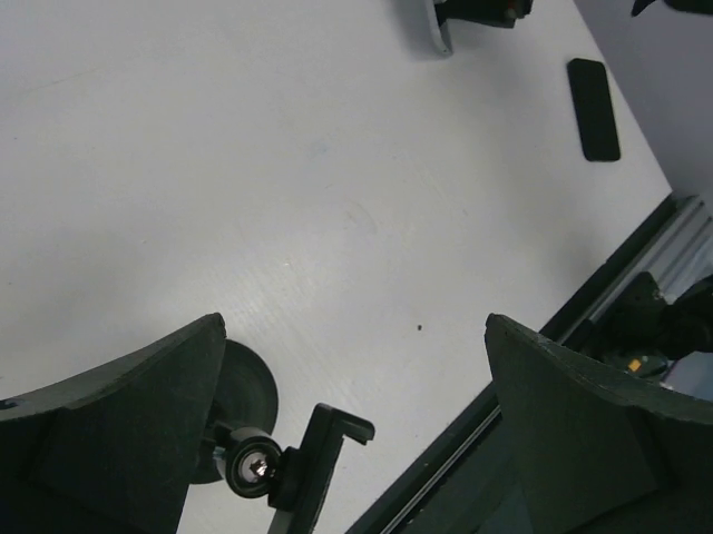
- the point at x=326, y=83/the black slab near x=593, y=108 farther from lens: The black slab near x=593, y=108.
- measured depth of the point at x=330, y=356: 40.0 centimetres.
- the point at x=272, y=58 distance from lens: 41.5 centimetres.
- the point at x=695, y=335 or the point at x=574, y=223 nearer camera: The point at x=695, y=335.
